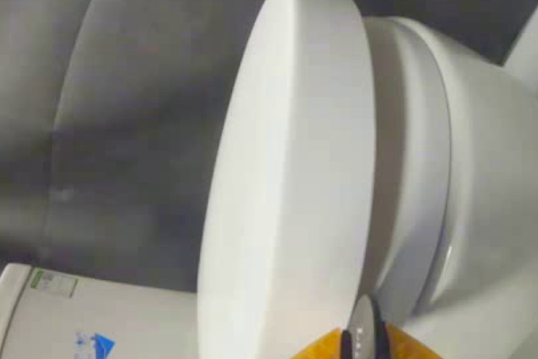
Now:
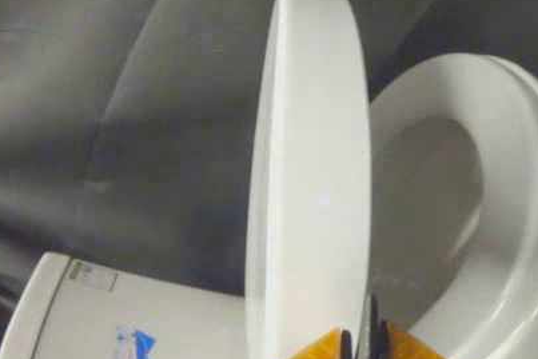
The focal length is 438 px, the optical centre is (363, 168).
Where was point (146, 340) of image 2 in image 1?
[105, 344]
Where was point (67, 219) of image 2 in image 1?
[37, 230]
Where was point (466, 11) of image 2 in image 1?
out of view
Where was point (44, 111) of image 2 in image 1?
[0, 126]
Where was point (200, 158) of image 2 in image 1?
[154, 157]
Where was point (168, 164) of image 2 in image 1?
[124, 167]
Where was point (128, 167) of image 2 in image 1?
[87, 173]
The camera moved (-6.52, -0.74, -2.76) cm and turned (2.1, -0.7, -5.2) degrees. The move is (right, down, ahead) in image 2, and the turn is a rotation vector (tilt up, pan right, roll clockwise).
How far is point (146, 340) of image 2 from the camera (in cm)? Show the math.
In image 1: (105, 344)
Lens distortion: too large to triangulate
Estimated depth ≈ 43.2 cm
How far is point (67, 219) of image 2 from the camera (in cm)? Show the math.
In image 1: (37, 230)
Lens distortion: too large to triangulate
Estimated depth ≈ 72.3 cm
